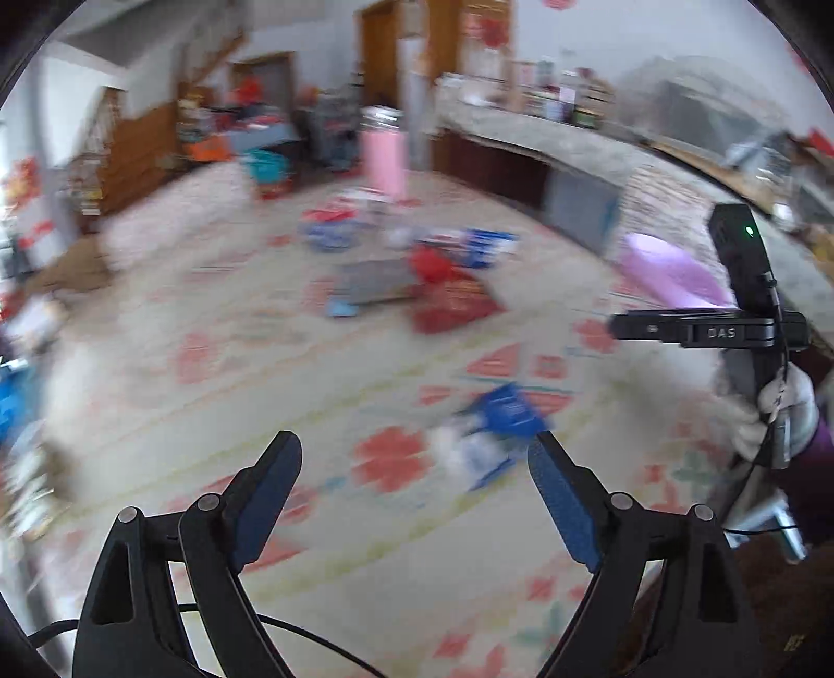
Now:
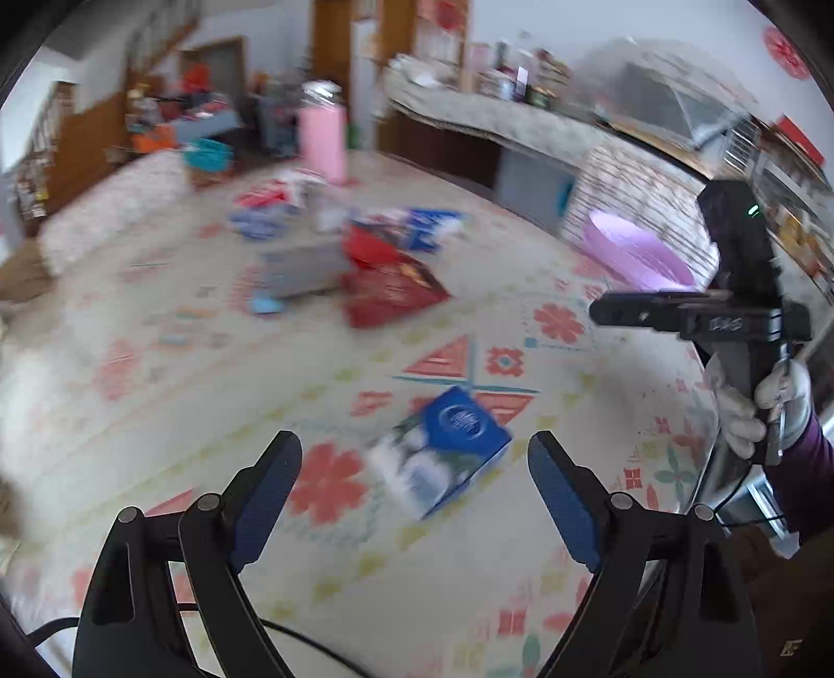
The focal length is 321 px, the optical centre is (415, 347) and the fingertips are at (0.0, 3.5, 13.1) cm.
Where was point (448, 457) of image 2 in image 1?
[497, 438]
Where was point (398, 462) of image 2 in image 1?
[455, 442]
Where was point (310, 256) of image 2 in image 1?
[381, 269]
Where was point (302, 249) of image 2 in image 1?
[374, 262]
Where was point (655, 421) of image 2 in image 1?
[679, 426]
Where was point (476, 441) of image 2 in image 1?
[520, 427]
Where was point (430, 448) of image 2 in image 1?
[483, 431]
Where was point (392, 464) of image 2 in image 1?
[450, 444]
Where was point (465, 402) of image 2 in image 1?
[514, 397]
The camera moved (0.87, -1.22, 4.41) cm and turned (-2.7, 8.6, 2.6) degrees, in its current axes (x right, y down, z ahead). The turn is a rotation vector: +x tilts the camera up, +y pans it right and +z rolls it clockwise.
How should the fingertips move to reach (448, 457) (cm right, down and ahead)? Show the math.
Same point in image 1: (497, 438)
Lens distortion: small
Without the rotation = (497, 438) rotated by (2.7, -8.6, -2.6) degrees = (450, 417)
Parallax in y = 417 - 457 = -40 px
Pixels from centre = 417 - 347 = 70 px
Depth = (focal length × move down - pixels from centre × move ahead) / parallax = (321 × (-1.22) - 70 × 4.41) / (-40) = (-391.62 - 308.7) / (-40) = -700.32 / (-40) = 17.5 cm
Right of the camera ≈ 1.9 cm
Down from the camera ≈ 6.3 cm
Offset = (right, down, depth) - fingertips = (1.9, 6.3, 17.5) - (0.0, 3.5, 13.1) = (1.9, 2.8, 4.4) cm
Would closing now pinch that exact spot? no
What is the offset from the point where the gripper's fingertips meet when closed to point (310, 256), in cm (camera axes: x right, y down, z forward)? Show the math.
Same point in image 1: (381, 269)
Lens distortion: too large to triangulate
Estimated depth ≈ 29.4 cm
Right of the camera ≈ -10.3 cm
Down from the camera ≈ -8.8 cm
Offset = (right, down, depth) - fingertips = (-10.3, -8.8, 29.4) - (0.0, 3.5, 13.1) = (-10.3, -12.3, 16.3) cm
Would closing now pinch that exact spot? no
